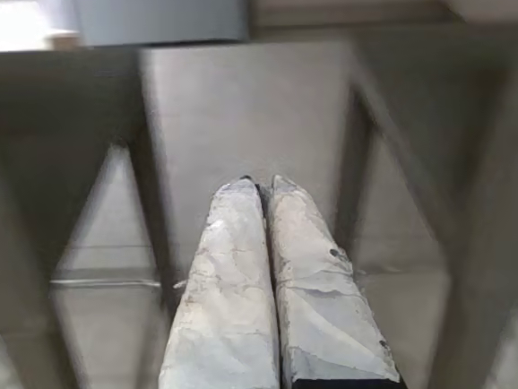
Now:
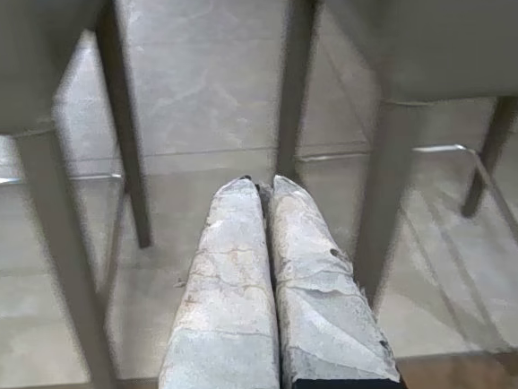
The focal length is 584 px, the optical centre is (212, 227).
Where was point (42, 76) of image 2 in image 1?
[29, 282]
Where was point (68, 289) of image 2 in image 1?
out of view
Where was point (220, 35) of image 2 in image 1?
[275, 105]
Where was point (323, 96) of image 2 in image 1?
[383, 178]
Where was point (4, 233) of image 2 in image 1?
hidden
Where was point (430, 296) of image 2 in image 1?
out of view
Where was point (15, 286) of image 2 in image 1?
out of view
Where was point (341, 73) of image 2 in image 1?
hidden
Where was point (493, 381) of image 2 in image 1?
out of view
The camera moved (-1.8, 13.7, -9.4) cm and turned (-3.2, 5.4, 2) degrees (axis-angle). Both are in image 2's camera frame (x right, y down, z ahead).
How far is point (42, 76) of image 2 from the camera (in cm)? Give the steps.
Match in image 1: (29, 282)
Lens distortion: small
Without the rotation = (29, 282) rotated by (3.2, -5.4, -2) degrees = (-31, 258)
Shift in y = 258 - 76 = 182 px
Pixels from centre = 258 - 227 = 31 px
Depth = (focal length × move down - pixels from centre × move ahead) / shift = (584 × 13.7 - 31 × (-9.4)) / 182 = (8000.8 - (-291.4)) / 182 = 8292.2 / 182 = 45.6 cm
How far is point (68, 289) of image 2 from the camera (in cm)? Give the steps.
Match in image 1: out of view, so can't triangulate
Depth by eye ≈ 61.7 cm
